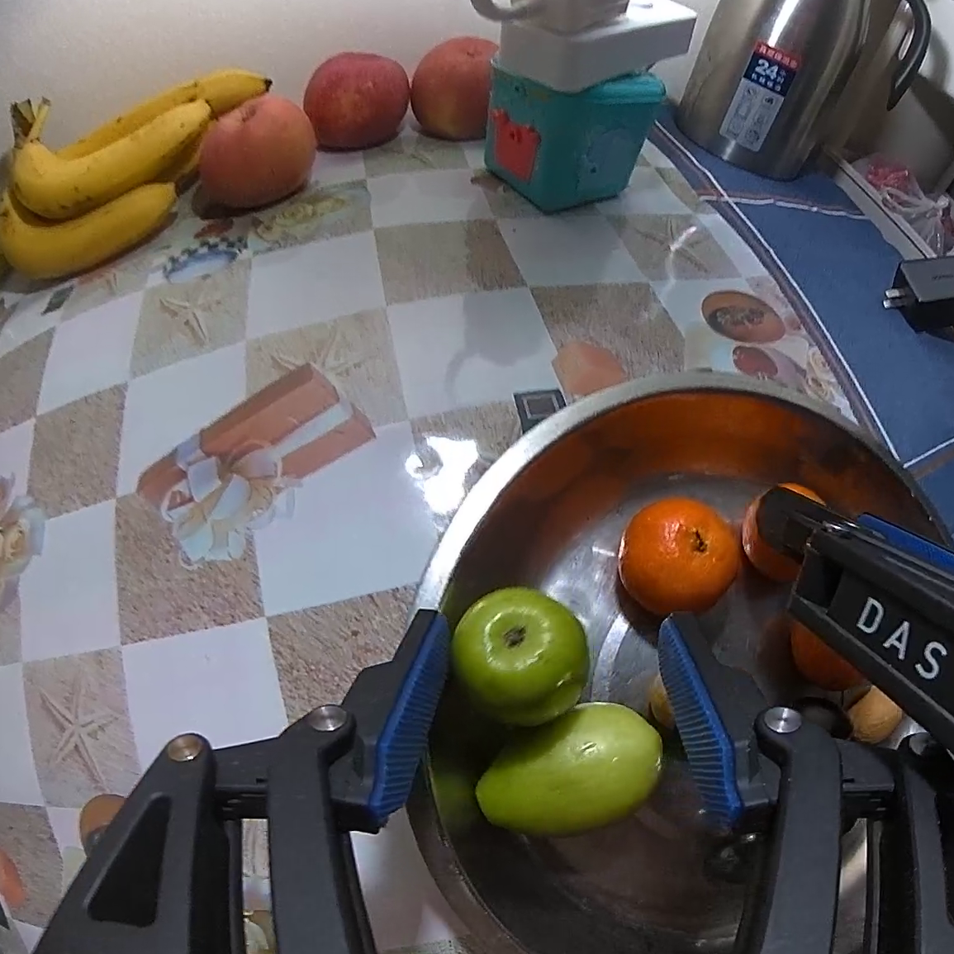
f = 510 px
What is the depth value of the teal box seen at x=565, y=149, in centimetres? About 22.3 cm
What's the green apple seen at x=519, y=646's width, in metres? About 0.032 m
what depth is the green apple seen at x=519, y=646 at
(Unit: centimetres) About 11.4 cm
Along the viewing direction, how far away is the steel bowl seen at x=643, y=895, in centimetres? About 13.0 cm
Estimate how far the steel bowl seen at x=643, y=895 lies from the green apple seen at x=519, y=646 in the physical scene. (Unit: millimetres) About 111 mm
